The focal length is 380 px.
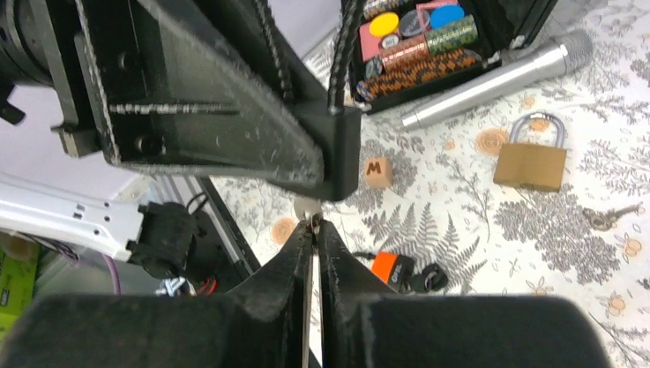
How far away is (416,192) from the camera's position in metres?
0.49

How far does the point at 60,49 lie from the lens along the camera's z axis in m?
0.13

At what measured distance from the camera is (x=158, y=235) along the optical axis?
0.46 m

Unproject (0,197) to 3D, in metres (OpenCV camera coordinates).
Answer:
(-0.334, 0.014, 0.381)

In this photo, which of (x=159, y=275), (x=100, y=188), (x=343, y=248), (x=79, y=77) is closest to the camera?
(x=343, y=248)

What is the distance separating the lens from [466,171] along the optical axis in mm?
474

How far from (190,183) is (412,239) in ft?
1.37

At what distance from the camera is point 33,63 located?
0.16 metres

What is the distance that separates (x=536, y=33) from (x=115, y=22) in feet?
1.58

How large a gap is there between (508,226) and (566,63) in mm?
208

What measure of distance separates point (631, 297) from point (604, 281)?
2.2 centimetres

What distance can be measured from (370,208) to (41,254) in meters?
0.73

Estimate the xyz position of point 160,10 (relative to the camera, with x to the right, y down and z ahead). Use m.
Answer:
(-0.050, -0.053, 0.114)

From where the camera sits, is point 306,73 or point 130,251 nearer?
point 306,73

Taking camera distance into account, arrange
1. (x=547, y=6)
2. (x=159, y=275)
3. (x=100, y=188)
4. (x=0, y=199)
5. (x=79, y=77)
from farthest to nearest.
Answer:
(x=100, y=188), (x=159, y=275), (x=547, y=6), (x=0, y=199), (x=79, y=77)

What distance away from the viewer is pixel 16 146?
0.62m

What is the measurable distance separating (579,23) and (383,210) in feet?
1.18

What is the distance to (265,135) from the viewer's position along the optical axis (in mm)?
124

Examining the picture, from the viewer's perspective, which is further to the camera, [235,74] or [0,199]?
[0,199]

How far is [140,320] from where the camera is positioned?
3.3 cm

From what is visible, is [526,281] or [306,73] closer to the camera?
[306,73]

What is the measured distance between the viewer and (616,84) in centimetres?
44.6

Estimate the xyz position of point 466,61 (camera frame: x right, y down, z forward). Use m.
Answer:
(0.188, -0.163, 0.507)
